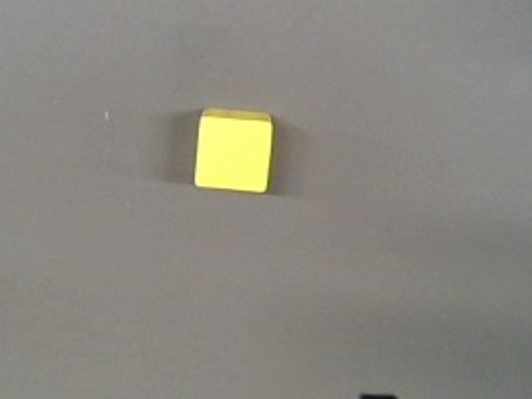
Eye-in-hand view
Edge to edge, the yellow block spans 5 cm.
